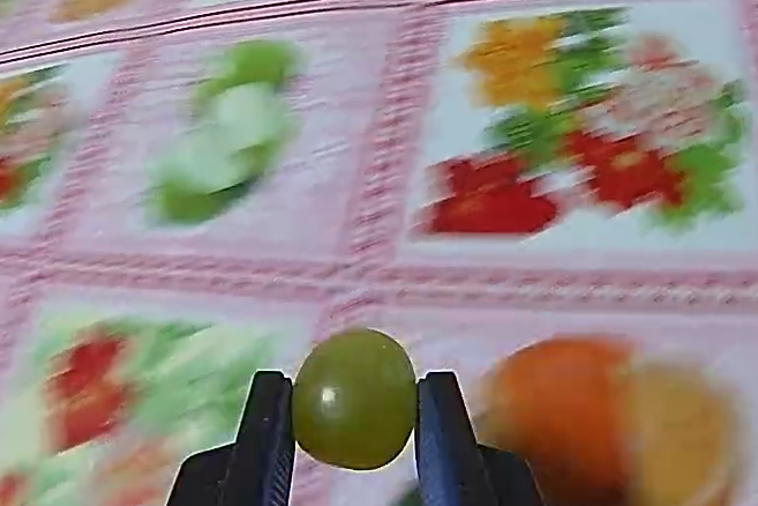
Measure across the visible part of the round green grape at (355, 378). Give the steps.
Real size ≈ 2.5 cm
Endpoints: (355, 327), (355, 470)
Size in pixels = 470 − 327 = 143 px
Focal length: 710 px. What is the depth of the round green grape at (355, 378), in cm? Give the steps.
Distance = focal length × real size / size in pixels = 710 × 2.5 / 143 = 12.4 cm
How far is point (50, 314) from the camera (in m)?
0.22
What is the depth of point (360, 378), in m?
0.12
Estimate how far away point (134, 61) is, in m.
0.30
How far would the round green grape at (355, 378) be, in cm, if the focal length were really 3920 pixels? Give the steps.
Distance = focal length × real size / size in pixels = 3920 × 2.5 / 143 = 68.5 cm
